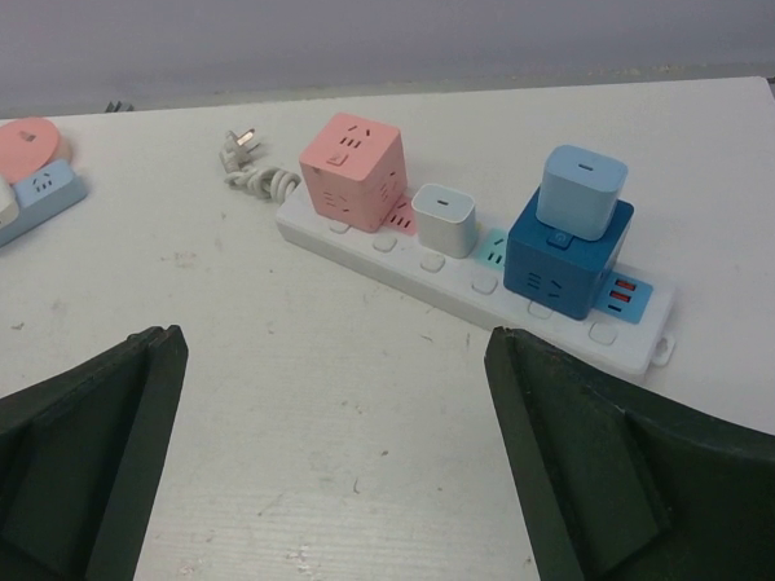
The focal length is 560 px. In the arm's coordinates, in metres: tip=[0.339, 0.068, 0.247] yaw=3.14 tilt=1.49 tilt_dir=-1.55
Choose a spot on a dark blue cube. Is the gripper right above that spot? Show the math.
Dark blue cube: pixel (556, 264)
Going straight down, the gripper lands at: (414, 524)
Error right in the image: about 0.103 m
Error up in the image: about 0.129 m
Image right, in the arm's axes = (cos(yaw), sin(yaw)) = (cos(3.14), sin(3.14)) = (-1.000, 0.002)
Image up, in the arm's axes = (-sin(yaw), cos(yaw)) = (-0.002, -1.000)
Move = error right * image right + error up * image up = 0.103 * (-1.000, 0.002) + 0.129 * (-0.002, -1.000) = (-0.103, -0.129) m
New position = tip + move = (0.339, 0.068) + (-0.103, -0.129) = (0.236, -0.061) m
Length of the move = sqrt((-0.103)^2 + (-0.129)^2) = 0.165 m
Lined up (within 0.02 m)? 0.165 >= 0.02, so no
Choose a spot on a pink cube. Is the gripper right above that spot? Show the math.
Pink cube: pixel (351, 159)
Going straight down, the gripper lands at: (414, 524)
Error right in the image: about -0.022 m
Error up in the image: about 0.232 m
Image right, in the arm's axes = (cos(yaw), sin(yaw)) = (cos(3.14), sin(3.14)) = (-1.000, 0.002)
Image up, in the arm's axes = (-sin(yaw), cos(yaw)) = (-0.002, -1.000)
Move = error right * image right + error up * image up = -0.022 * (-1.000, 0.002) + 0.232 * (-0.002, -1.000) = (0.022, -0.232) m
New position = tip + move = (0.339, 0.068) + (0.022, -0.232) = (0.361, -0.164) m
Length of the move = sqrt(0.022^2 + (-0.232)^2) = 0.233 m
Lined up (within 0.02 m)? 0.233 >= 0.02, so no
